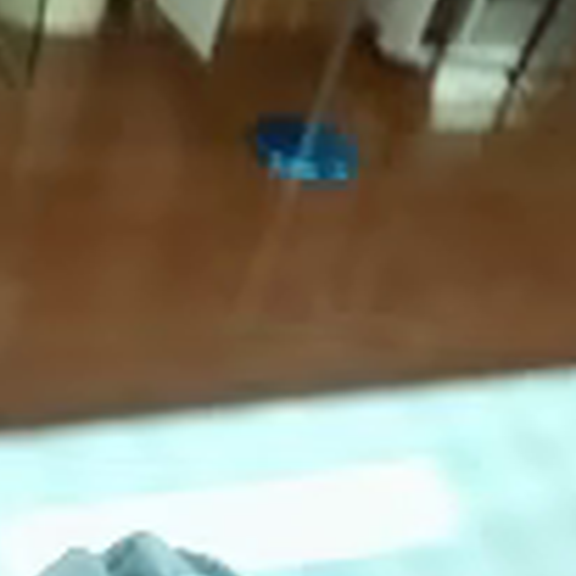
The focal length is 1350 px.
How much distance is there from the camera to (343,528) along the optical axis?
2.997ft

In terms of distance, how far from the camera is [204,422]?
957 mm

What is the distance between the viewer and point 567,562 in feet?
3.116

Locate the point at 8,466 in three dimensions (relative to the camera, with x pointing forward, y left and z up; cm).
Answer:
(86.8, 18.3, -11.7)

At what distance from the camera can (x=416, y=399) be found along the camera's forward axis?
1047 mm

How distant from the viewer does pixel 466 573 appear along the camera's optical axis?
914 millimetres

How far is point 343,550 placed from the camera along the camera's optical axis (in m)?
0.896

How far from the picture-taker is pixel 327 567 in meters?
0.879

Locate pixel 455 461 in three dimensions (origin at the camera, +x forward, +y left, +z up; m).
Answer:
(1.002, -0.124, -0.129)

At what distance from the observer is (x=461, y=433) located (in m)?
1.030

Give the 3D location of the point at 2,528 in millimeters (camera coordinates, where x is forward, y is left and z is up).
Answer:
(827, 179, -151)

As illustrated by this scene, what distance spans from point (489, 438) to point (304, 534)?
0.662 ft

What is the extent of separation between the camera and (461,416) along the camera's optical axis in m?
1.047
